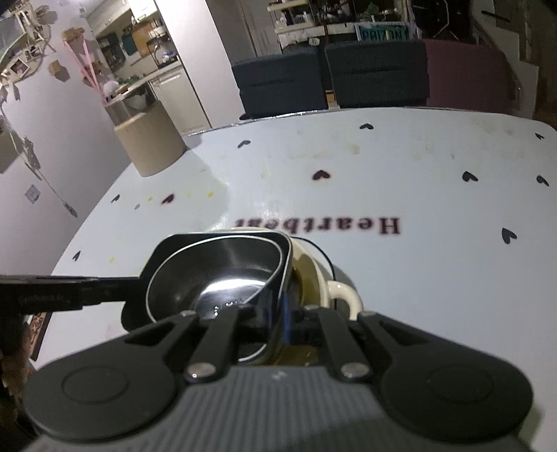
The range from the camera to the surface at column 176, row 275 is 0.210 m.
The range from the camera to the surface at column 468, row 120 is 0.384 m.
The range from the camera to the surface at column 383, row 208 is 0.303 m.
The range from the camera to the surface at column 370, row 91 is 0.809 m.
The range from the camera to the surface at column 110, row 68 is 2.237 m.
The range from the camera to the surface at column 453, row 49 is 1.022 m.
